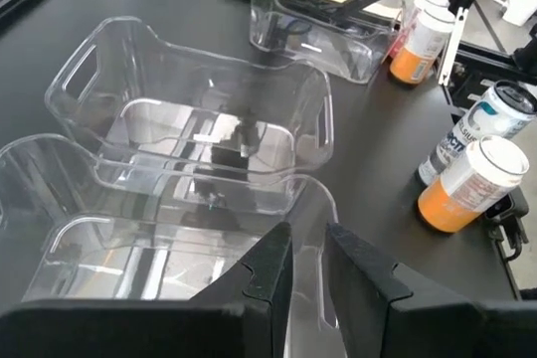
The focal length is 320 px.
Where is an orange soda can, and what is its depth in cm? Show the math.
Location: (432, 28)
Edges: (407, 36), (439, 53)
Size in pixels = √((439 - 407)² + (53 - 36)²) = 36 px
Real size ≈ 6.3 cm
Depth = focal length × real size / size in pixels = 320 × 6.3 / 36 = 56.0 cm
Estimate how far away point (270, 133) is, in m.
0.444
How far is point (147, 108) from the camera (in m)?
0.418
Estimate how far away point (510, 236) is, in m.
0.416
